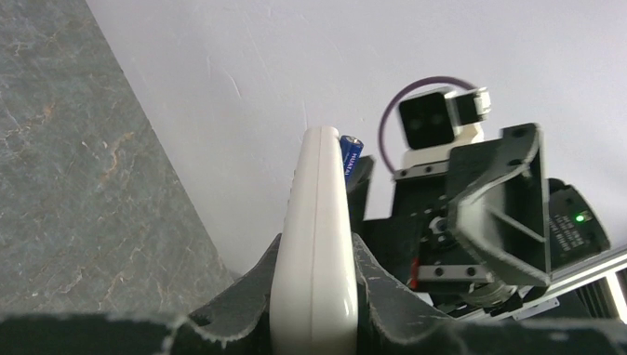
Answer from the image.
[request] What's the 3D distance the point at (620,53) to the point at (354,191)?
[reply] around 793 mm
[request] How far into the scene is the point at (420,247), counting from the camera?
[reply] around 270 mm
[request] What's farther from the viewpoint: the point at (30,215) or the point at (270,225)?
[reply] the point at (270,225)
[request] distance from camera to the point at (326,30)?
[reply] around 787 mm
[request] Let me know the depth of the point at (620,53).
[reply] around 768 mm
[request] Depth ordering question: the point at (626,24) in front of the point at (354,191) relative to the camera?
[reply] no
